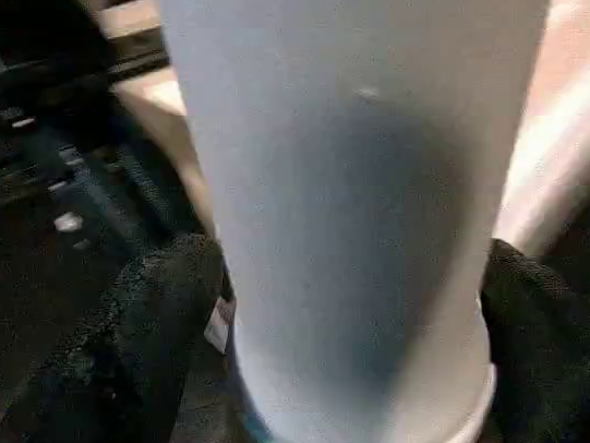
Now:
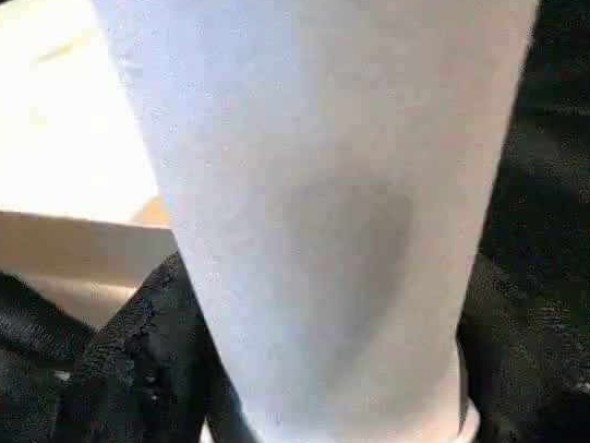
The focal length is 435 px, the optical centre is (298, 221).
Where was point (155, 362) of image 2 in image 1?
on the gripper
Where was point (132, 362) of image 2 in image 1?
on the gripper
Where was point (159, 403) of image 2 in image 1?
on the gripper
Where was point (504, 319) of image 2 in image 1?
on the gripper
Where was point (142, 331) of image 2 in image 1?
on the gripper
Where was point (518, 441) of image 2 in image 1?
on the gripper
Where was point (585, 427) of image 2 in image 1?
on the gripper
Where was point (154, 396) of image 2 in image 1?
on the gripper
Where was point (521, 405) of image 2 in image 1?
on the gripper
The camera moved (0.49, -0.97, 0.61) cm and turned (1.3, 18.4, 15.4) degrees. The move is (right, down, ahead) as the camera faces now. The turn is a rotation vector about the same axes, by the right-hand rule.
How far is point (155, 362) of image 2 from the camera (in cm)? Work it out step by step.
In image 1: it moves with the camera, so can't triangulate
Depth ≈ 7.2 cm
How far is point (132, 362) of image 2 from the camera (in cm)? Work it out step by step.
In image 1: it moves with the camera, so can't triangulate
Depth ≈ 6.8 cm
